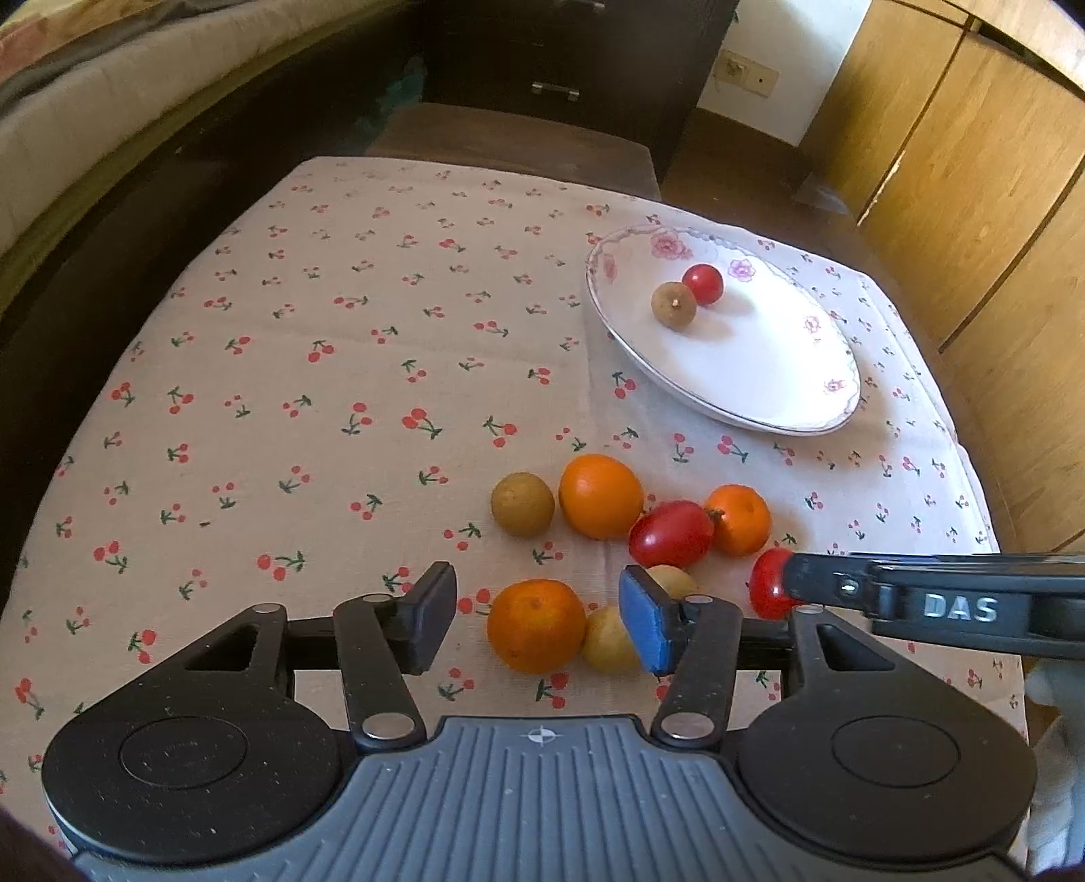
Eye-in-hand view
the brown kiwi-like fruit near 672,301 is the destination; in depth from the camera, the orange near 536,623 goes farther
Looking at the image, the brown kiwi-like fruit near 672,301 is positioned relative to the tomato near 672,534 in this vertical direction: up.
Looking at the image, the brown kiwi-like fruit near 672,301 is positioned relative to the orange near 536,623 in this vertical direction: up.
